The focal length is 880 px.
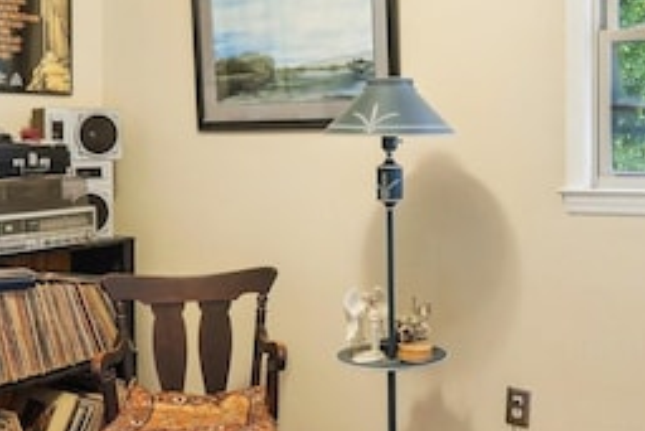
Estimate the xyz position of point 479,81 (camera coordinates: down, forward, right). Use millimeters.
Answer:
(-440, 2823, 520)

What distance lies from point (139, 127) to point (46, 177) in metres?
0.61

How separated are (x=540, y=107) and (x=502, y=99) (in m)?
0.13

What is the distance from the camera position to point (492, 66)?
9.16ft

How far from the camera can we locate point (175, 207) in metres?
3.65

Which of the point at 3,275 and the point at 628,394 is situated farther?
the point at 3,275

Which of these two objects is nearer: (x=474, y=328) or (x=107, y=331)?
(x=474, y=328)

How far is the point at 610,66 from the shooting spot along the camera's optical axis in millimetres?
2645

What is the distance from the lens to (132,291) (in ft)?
9.53

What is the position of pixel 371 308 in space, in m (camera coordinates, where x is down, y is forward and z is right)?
(0.29, 2.79, 0.16)

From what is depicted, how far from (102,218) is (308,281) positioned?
0.89 meters

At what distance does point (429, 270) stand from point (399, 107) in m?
0.70

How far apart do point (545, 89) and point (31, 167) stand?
1.80 meters

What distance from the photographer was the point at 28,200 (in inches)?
125

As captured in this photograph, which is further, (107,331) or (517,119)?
(107,331)

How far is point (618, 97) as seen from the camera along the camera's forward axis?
8.69 feet

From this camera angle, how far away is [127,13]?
3.75 m

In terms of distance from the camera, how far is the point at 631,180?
8.64ft

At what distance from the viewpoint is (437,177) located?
115 inches

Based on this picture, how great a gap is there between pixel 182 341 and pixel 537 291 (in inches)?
45.9

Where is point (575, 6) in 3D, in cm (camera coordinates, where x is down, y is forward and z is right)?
(-65, 261, 78)
